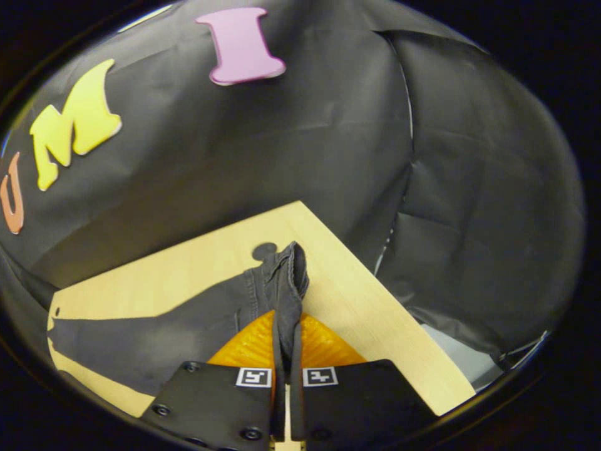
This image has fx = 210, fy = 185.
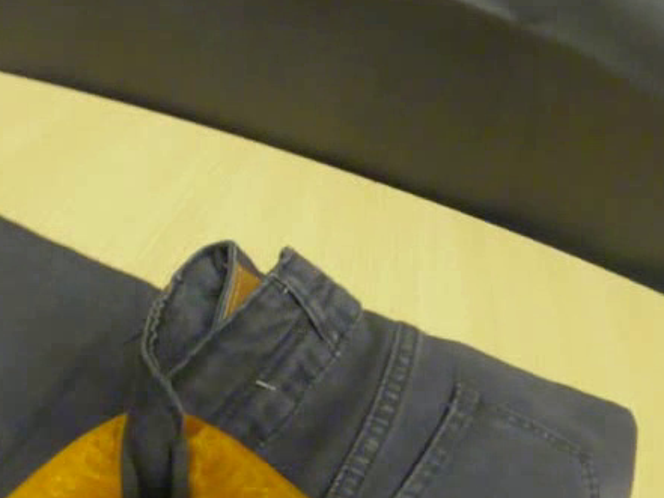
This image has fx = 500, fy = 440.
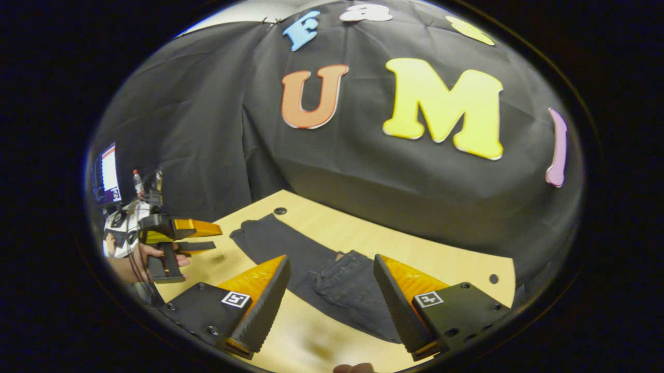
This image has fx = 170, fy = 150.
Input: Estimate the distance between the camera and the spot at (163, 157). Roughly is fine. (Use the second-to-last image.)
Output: approx. 394 mm
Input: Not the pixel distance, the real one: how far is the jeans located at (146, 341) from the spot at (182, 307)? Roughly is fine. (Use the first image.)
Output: approx. 105 mm
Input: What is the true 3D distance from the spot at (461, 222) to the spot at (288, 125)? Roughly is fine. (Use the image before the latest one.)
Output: approx. 193 mm
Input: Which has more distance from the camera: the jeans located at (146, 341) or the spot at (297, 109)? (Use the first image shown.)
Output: the spot at (297, 109)
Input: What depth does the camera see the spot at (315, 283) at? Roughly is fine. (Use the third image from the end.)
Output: approx. 298 mm
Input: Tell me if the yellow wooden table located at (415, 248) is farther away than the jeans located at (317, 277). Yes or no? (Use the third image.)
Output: yes
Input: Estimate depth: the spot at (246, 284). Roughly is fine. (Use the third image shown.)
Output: approx. 83 mm
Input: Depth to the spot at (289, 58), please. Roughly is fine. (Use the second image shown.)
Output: approx. 378 mm
